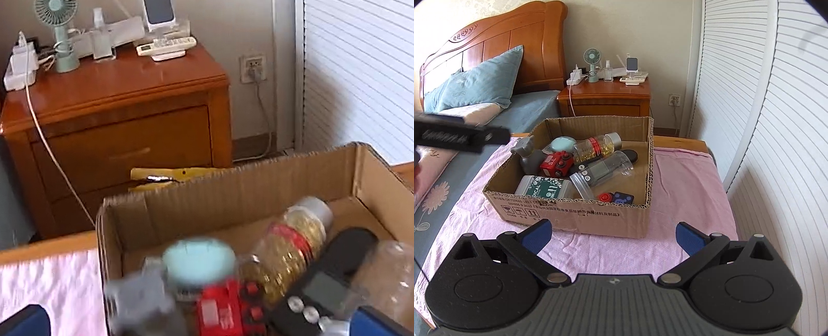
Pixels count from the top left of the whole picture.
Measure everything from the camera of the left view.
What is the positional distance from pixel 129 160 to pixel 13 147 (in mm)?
247

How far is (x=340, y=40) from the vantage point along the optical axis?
1.092 m

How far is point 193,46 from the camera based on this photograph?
1.078 meters

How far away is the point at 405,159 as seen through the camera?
943 millimetres

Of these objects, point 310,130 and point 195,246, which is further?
point 310,130

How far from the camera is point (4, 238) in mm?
774

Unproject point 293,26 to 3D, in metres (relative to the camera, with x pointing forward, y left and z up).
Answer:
(1.317, -0.258, 0.423)

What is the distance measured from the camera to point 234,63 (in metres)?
1.362

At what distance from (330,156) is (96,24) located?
75.8cm

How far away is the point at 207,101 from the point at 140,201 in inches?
23.14

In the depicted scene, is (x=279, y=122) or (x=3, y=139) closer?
(x=3, y=139)

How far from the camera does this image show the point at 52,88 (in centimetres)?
94.7

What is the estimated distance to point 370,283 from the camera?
283mm

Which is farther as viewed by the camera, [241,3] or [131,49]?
[241,3]

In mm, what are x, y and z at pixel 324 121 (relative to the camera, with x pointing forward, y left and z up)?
(1293, -334, 136)

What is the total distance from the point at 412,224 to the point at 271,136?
3.892 ft

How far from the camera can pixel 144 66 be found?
0.994 m
